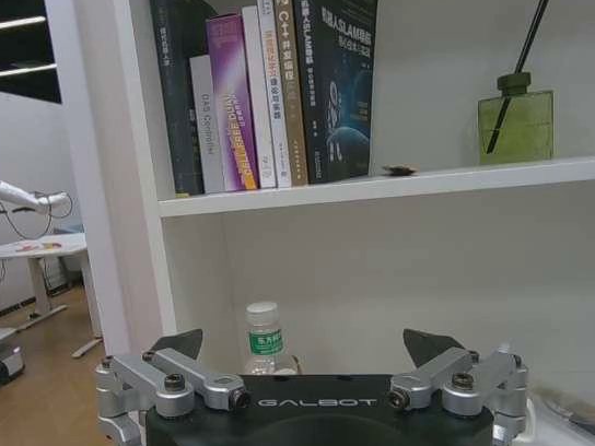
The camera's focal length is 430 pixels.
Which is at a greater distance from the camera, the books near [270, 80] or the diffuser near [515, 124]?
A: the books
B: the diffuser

B

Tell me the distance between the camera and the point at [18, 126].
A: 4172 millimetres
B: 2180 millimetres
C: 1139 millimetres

A

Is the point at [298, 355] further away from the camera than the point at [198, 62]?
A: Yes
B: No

A

